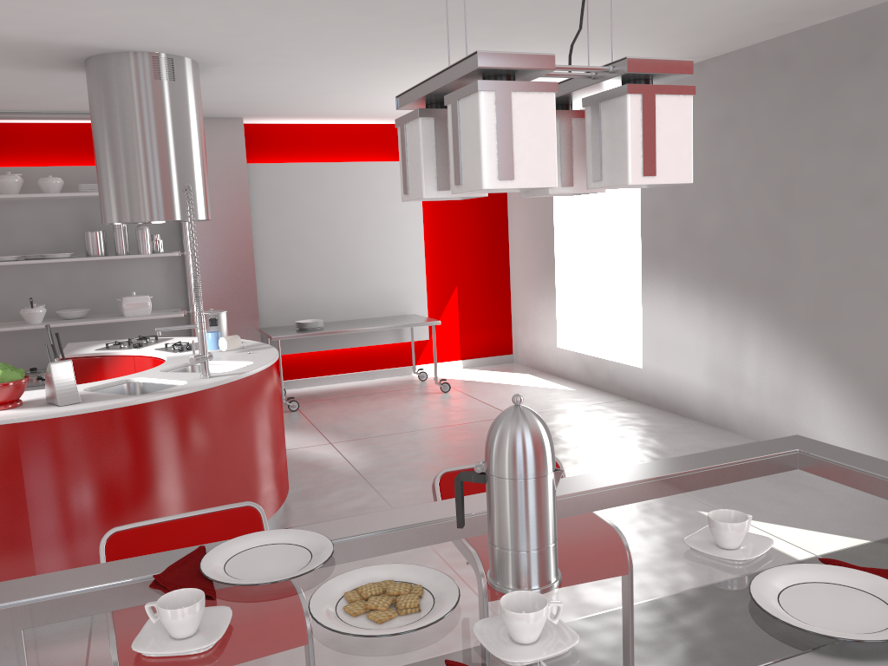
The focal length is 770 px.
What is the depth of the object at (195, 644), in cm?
104.4
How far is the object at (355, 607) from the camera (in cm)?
109.1
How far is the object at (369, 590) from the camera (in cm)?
113.0
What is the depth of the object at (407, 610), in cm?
108.7
